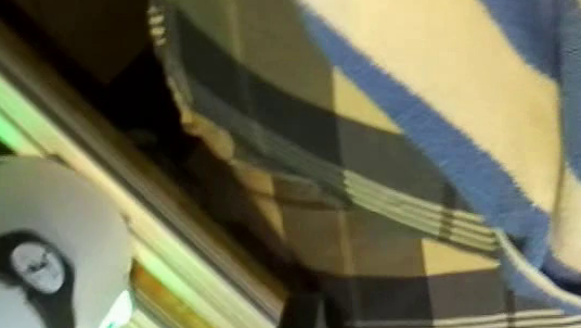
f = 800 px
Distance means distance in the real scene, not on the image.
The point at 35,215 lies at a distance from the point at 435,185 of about 270 mm.
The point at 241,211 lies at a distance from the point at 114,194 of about 151 mm.
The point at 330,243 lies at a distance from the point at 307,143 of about 196 mm.
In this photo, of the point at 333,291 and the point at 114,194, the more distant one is the point at 333,291.
